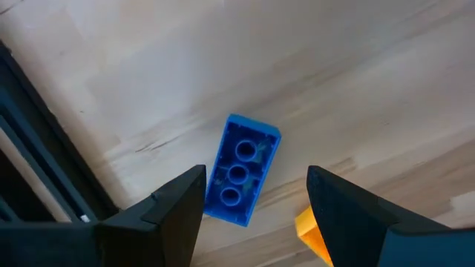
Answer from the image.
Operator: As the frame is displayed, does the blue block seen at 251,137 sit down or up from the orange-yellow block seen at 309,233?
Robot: Up.
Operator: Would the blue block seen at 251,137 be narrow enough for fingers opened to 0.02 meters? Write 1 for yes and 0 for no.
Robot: 0
